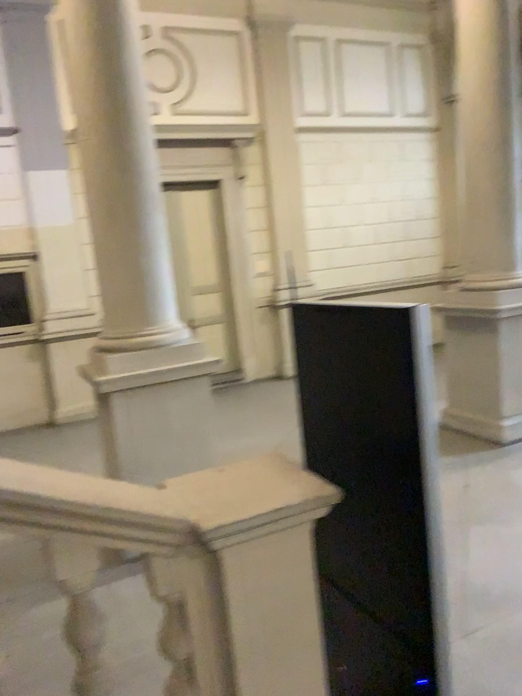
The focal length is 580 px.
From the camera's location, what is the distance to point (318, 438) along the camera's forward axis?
222 centimetres

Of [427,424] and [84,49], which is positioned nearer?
[427,424]

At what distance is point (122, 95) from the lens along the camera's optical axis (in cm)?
391

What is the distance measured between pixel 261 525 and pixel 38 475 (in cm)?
62

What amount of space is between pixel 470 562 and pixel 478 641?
0.75 m

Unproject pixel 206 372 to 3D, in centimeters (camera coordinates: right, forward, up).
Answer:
(-40, 422, -19)

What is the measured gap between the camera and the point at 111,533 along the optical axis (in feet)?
5.17

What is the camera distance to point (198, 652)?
5.76 ft

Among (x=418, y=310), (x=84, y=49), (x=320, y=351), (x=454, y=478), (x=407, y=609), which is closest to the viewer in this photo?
(x=418, y=310)

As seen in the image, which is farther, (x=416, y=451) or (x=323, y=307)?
(x=323, y=307)

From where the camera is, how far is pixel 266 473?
1922 mm

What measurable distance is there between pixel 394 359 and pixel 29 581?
3.30 metres

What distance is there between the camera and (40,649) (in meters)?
3.19

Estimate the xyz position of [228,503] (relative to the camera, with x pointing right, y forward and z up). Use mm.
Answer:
(-99, 1701, -461)

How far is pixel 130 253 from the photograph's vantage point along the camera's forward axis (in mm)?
4051

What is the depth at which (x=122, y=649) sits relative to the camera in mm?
3047

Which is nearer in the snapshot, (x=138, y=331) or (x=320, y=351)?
(x=320, y=351)

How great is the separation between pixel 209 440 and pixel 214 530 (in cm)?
280

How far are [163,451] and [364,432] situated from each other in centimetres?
253

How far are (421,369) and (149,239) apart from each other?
2.81 metres

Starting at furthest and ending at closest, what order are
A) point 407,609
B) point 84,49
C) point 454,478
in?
point 454,478, point 84,49, point 407,609

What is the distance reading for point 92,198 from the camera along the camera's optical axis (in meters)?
3.97

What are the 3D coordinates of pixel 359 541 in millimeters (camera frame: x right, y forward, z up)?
(349, 2084, -702)
